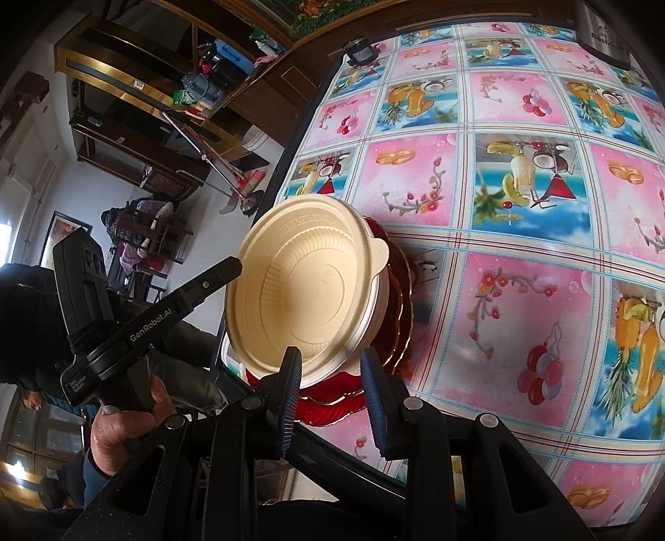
[request] Let me know the depth of the red plates @ (399, 300). (Unit: m) Answer in JSON.
[reply] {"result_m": 0.186}
